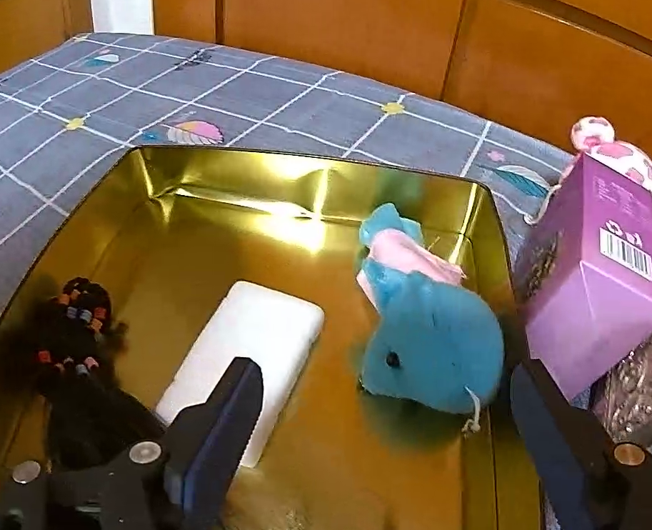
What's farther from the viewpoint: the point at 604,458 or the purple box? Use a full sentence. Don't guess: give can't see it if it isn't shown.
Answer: In this photo, of the point at 604,458 and the purple box, the more distant one is the purple box.
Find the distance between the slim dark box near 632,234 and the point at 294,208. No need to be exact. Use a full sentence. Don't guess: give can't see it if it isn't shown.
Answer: can't see it
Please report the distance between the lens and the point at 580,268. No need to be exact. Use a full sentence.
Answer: The point at 580,268 has a depth from the camera of 0.17 m.
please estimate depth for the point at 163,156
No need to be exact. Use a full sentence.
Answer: The z-distance from the camera to the point at 163,156 is 0.33 m.
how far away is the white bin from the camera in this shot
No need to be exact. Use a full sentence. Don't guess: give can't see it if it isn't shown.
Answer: can't see it
